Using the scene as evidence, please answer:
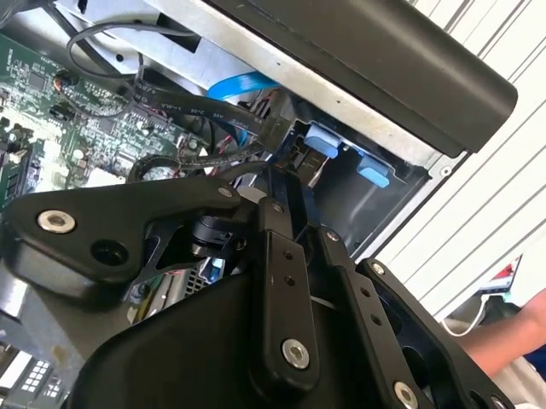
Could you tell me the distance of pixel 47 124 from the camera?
0.293 meters

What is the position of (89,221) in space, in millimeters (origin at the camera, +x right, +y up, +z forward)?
(-41, -4, 75)

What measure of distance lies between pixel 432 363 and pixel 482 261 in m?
0.374

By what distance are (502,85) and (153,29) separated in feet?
0.567

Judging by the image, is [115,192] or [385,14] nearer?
[115,192]

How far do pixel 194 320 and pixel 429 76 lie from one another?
4.94 inches

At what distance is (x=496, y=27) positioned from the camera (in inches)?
10.63

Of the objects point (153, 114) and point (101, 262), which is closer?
point (101, 262)

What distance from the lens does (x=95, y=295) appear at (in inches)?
2.64

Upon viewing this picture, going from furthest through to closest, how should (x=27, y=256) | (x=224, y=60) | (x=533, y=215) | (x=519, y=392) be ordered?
(x=519, y=392)
(x=533, y=215)
(x=224, y=60)
(x=27, y=256)

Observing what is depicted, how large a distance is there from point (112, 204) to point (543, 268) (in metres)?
0.671

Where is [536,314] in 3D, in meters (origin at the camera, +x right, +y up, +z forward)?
(0.457, -0.193, 0.578)

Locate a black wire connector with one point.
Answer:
[275, 131]

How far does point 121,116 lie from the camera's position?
0.289 meters

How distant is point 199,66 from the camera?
0.640 feet

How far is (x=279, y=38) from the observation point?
12.4 centimetres

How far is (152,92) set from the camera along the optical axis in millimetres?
109

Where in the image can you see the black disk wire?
(197, 112)

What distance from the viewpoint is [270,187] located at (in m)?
0.147
